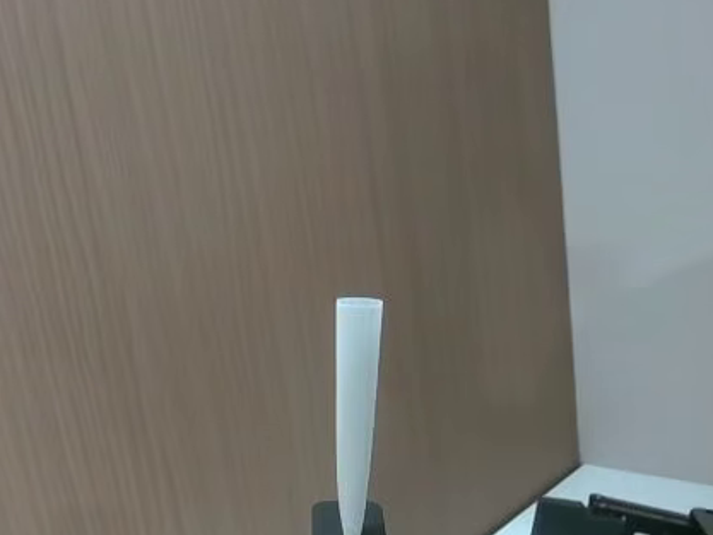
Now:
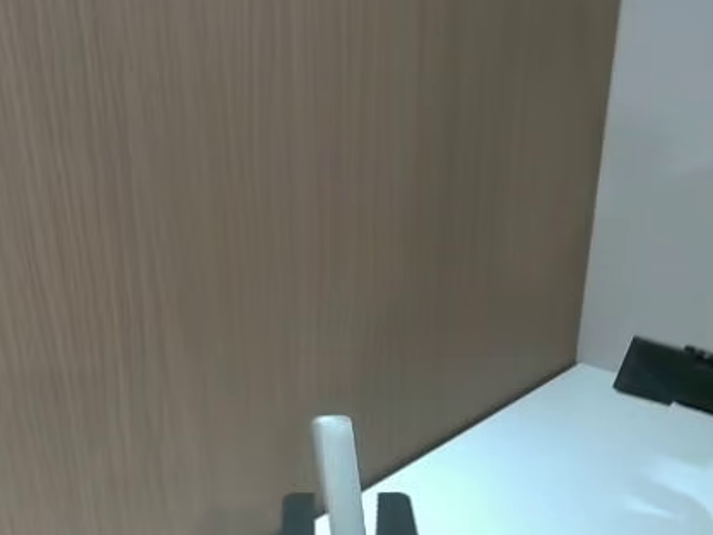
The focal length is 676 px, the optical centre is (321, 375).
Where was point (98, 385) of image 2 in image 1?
out of view
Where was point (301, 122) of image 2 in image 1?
[282, 306]
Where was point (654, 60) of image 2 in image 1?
[598, 192]
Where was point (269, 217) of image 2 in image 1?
[263, 389]
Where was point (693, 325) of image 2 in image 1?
[682, 419]
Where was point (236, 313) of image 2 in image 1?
[243, 475]
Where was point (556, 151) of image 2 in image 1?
[523, 281]
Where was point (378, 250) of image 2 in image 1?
hidden
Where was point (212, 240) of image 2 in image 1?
[215, 416]
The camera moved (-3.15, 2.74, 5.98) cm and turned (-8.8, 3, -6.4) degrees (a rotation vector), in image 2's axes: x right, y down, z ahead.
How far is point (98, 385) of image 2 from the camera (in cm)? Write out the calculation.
Same point in image 1: out of view, so can't triangulate
Depth by eye: about 36.9 cm
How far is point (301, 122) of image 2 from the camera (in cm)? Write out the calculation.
Same point in image 1: (282, 306)
Lens distortion: small
With the camera's turn undone = (282, 306) rotated by (8.8, -3, 6.4) degrees = (259, 192)
Disparity in y = 192 - 122 = 70 px
Pixels from centre = 192 - 375 = -183 px
Depth = (focal length * move down - pixels from centre * move ahead) / disparity = (676 * 2.74 - (-183) * 5.98) / 70 = (1852.24 - (-1094.34)) / 70 = 2946.58 / 70 = 42.1 cm
